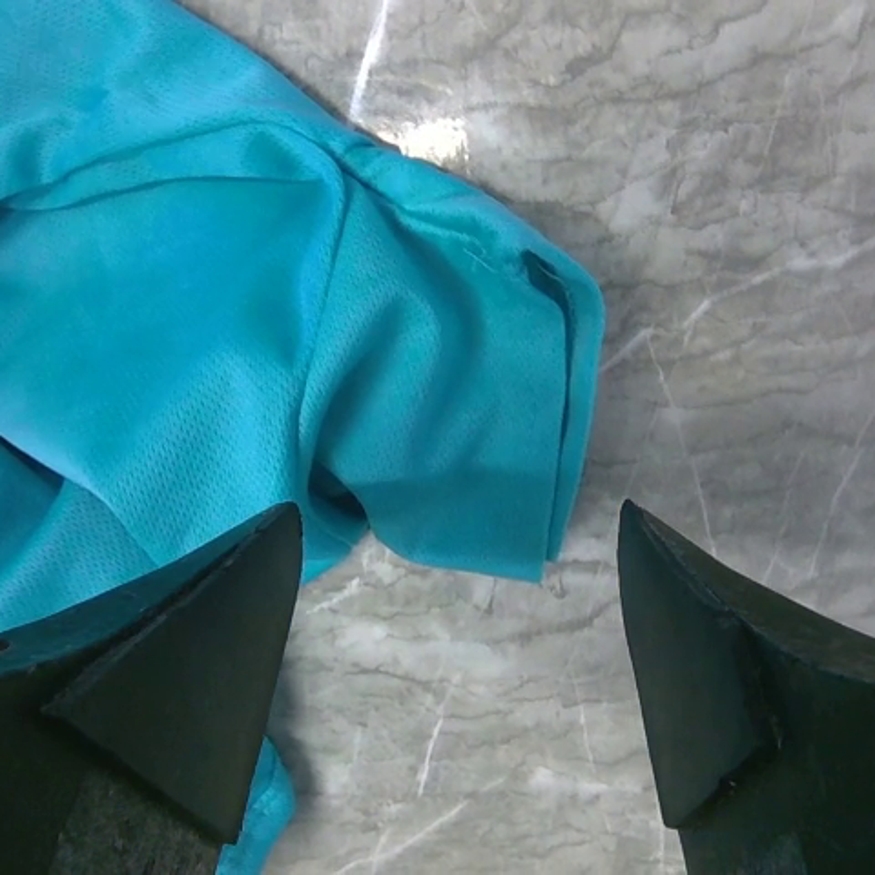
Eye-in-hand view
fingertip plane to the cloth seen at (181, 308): 5.2 cm
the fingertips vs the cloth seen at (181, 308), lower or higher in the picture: lower
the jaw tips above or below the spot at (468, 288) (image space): below
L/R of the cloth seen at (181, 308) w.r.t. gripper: left
